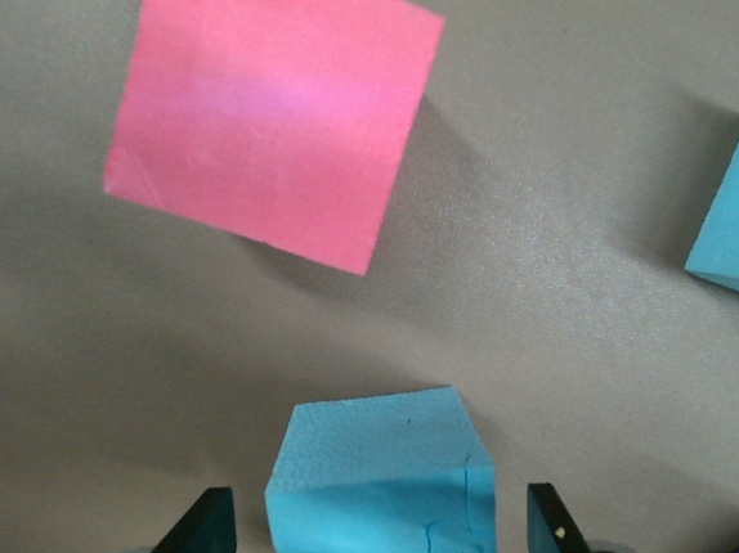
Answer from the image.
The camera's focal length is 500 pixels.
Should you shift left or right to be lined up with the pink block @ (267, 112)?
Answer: Left for the pink block @ (267, 112).
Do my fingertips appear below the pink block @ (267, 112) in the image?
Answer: Yes.
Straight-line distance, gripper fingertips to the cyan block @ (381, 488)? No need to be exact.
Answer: That's about 0.04 m.
